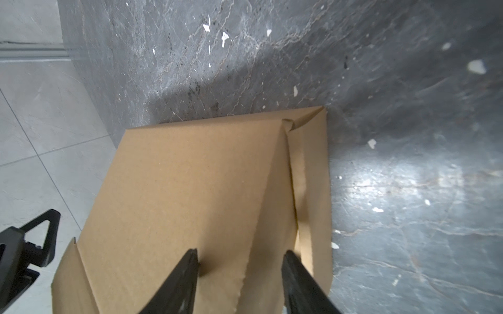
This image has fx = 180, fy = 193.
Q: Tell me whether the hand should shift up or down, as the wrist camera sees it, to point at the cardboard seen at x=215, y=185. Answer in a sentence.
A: Per the wrist feed, pointing the jaws at the cardboard seen at x=215, y=185 needs a move up.
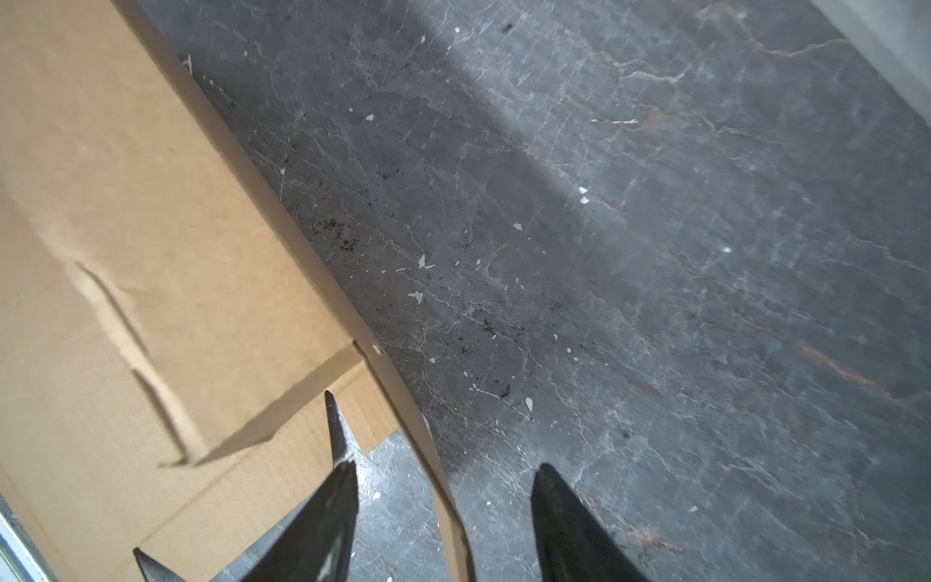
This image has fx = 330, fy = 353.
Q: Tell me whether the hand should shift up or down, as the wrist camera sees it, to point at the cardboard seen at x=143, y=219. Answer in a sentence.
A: Per the wrist feed, pointing the jaws at the cardboard seen at x=143, y=219 needs a move up.
